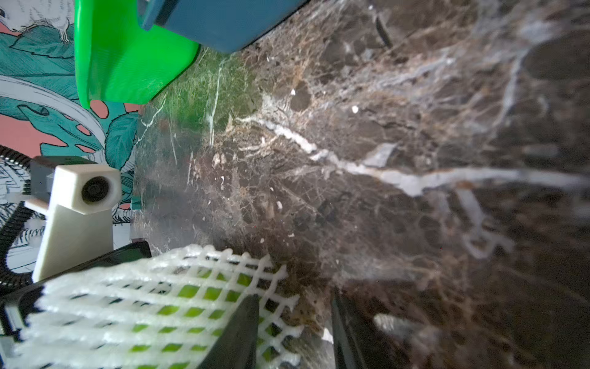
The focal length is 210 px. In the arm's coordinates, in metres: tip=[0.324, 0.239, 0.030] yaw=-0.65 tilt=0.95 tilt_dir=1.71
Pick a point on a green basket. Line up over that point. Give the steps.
Green basket: at (130, 60)
Spot straight below the gripper: (316, 298)
Offset right in the image ≈ -0.194 m
Offset up in the image ≈ 0.196 m
Image right, in the arm's axes = (cos(yaw), sin(yaw)) = (cos(-0.65), sin(-0.65)) = (0.796, -0.605)
Image up, in the arm's axes = (-sin(yaw), cos(yaw)) = (0.605, 0.796)
Move = offset right · image right + offset up · image up = -0.194 · (0.796, -0.605) + 0.196 · (0.605, 0.796) = (-0.036, 0.273) m
Target = tip + move = (0.324, 0.239) + (-0.036, 0.273) = (0.288, 0.512) m
Distance to move = √((-0.036)² + 0.273²) = 0.275 m
Already lined up (within 0.02 m)? 0.275 ≥ 0.02, so no
